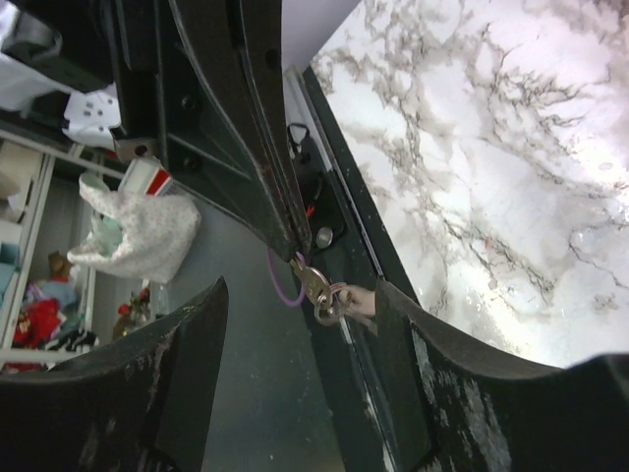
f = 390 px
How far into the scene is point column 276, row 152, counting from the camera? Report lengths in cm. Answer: 15.6 centimeters.
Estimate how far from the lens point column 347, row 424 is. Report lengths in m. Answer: 0.429 meters.
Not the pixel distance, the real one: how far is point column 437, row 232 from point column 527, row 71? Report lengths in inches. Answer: 7.3 inches.
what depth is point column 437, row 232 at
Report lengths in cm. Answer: 41.3 centimeters.
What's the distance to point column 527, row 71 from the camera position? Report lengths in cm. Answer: 38.6 centimeters.
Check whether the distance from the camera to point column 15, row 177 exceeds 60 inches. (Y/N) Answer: Y.
